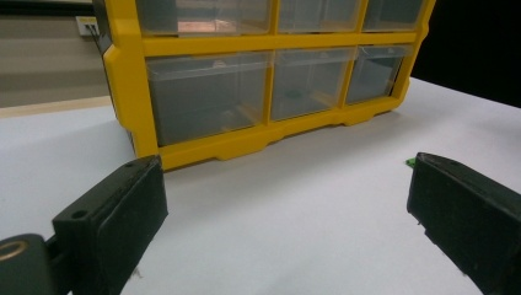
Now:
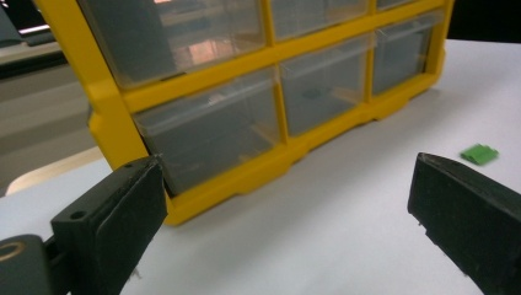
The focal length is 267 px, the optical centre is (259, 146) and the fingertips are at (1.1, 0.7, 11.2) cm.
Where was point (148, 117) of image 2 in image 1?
[158, 64]
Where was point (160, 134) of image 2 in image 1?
[165, 81]
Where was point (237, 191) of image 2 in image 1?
[217, 155]
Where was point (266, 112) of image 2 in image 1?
[255, 91]
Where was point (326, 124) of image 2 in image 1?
[302, 118]
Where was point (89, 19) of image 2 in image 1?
out of view
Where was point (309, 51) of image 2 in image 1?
[302, 47]
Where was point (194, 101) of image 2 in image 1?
[200, 62]
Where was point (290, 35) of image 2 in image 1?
[289, 30]
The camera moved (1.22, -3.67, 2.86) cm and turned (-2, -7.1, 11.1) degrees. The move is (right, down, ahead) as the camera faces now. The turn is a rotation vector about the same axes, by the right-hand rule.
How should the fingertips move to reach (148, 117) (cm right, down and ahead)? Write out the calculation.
In image 1: (158, 64)
Lens distortion: small
Corrected for the turn = (158, 64) rotated by (2, 7.1, -11.1) degrees = (179, 75)
Parallax in y = 75 - 117 = -42 px
Pixels from centre = 75 - 146 = -71 px
Depth = (focal length * move down - pixels from centre * move ahead) / parallax = (267 * (-3.67) - (-71) * 2.86) / (-42) = (-979.89 - (-203.06)) / (-42) = -776.83 / (-42) = 18.5 cm
Right of the camera = (x - centre x) * depth / focal length = (148 - 259) * 18.5 / 267 = -7.7 cm
Down from the camera = (y - centre y) * depth / focal length = (117 - 146) * 18.5 / 267 = -2.0 cm
From the fingertips = (right, down, depth) - fingertips = (-7.7, -2.0, 18.5) - (1.1, 0.7, 11.2) = (-8.8, -2.7, 7.3) cm
Between the fingers? no
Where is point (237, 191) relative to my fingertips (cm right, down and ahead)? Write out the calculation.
In image 1: (217, 155)
Lens distortion: small
Corrected for the turn = (217, 155) rotated by (2, 7.1, -11.1) degrees = (252, 150)
Parallax in y = 150 - 191 = -41 px
Pixels from centre = 150 - 146 = 4 px
Depth = (focal length * move down - pixels from centre * move ahead) / parallax = (267 * (-3.67) - 4 * 2.86) / (-41) = (-979.89 - 11.44) / (-41) = -991.33 / (-41) = 24.2 cm
Right of the camera = (x - centre x) * depth / focal length = (237 - 259) * 24.2 / 267 = -2.0 cm
Down from the camera = (y - centre y) * depth / focal length = (191 - 146) * 24.2 / 267 = 4.1 cm
From the fingertips = (right, down, depth) - fingertips = (-2.0, 4.1, 24.2) - (1.1, 0.7, 11.2) = (-3.1, 3.4, 13.0) cm
Between the fingers? no
